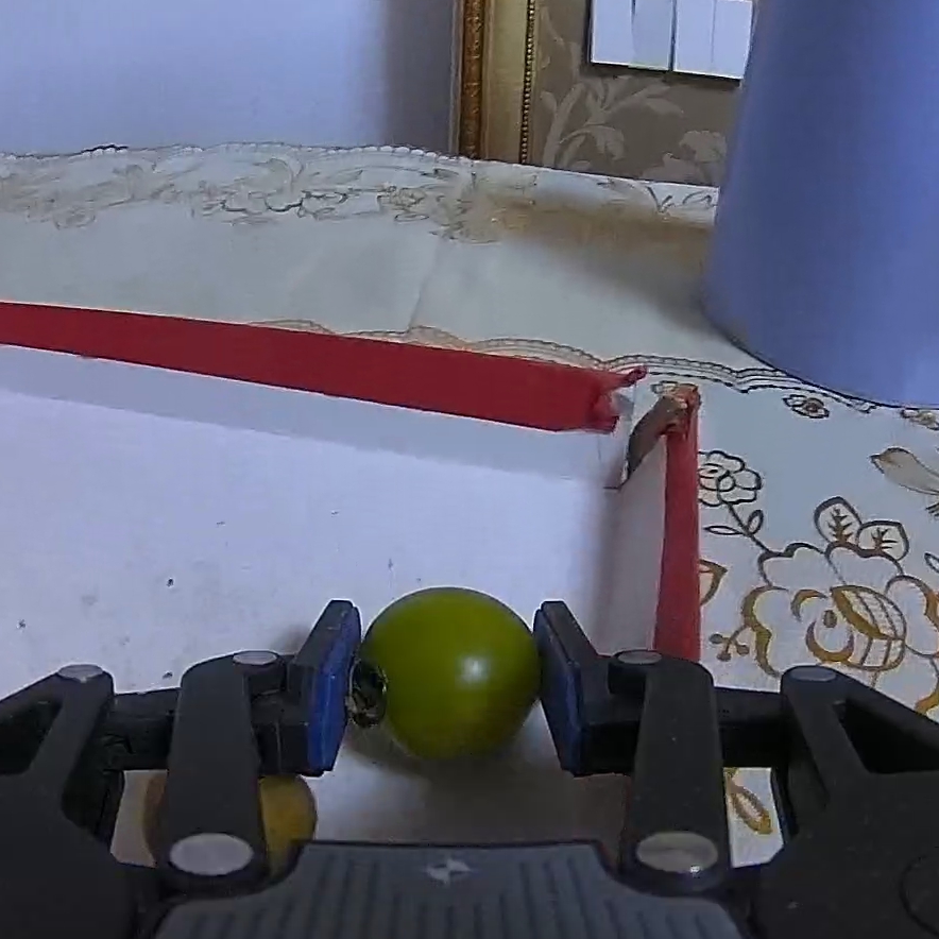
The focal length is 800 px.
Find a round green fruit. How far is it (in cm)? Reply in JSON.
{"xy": [445, 664], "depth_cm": 12.2}
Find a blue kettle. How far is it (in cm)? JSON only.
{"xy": [876, 257], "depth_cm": 26.0}
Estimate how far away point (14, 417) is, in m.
0.25
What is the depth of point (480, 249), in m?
0.40
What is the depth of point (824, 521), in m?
0.22
